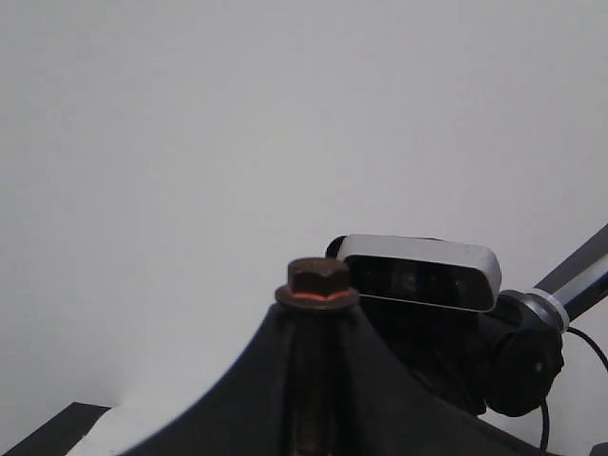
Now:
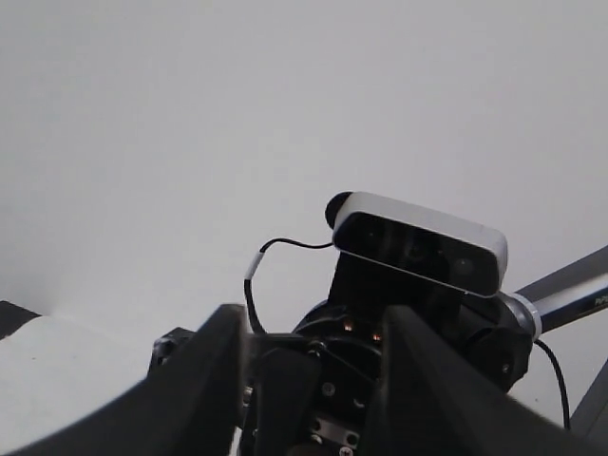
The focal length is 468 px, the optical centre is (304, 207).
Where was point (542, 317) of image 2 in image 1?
[566, 306]
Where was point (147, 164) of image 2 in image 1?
[172, 242]
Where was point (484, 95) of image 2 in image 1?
[468, 92]
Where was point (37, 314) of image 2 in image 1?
[107, 408]
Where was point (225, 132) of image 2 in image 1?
[234, 193]
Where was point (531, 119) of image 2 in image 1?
[520, 101]
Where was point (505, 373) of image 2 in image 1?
[540, 372]
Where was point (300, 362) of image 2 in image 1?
moved
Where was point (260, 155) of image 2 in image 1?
[272, 205]
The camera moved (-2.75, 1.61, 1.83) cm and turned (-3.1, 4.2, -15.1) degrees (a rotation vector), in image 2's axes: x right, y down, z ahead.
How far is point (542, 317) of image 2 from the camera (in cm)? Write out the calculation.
Same point in image 1: (566, 306)
Lens distortion: small
With the camera's turn undone = (566, 306) rotated by (3.1, -4.2, 15.1) degrees = (491, 334)
Parallax in x = 491 − 542 = -51 px
Pixels from centre = 491 − 304 = 187 px
Depth = (focal length × move right − pixels from centre × move ahead) ÷ parallax = (468 × (-2.75) − 187 × 1.83) ÷ (-51) = (-1287 − 342.21) ÷ (-51) = -1629.21 ÷ (-51) = 31.9 cm
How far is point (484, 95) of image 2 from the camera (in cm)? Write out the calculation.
Same point in image 1: (468, 92)
Lens distortion: small
With the camera's turn undone = (468, 92) rotated by (3.1, -4.2, 15.1) degrees = (459, 110)
Parallax in x = 459 − 484 = -25 px
Pixels from centre = 459 − 304 = 155 px
Depth = (focal length × move right − pixels from centre × move ahead) ÷ parallax = (468 × (-2.75) − 155 × 1.83) ÷ (-25) = (-1287 − 283.65) ÷ (-25) = -1570.65 ÷ (-25) = 62.8 cm
